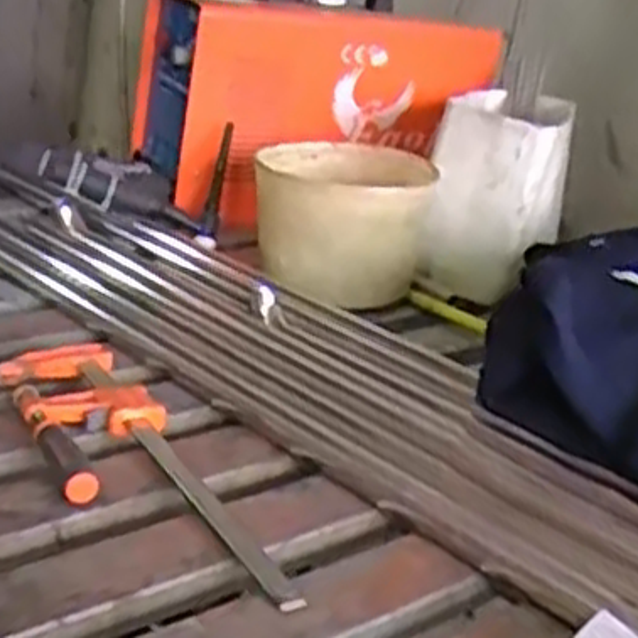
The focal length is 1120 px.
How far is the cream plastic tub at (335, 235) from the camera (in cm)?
102.8
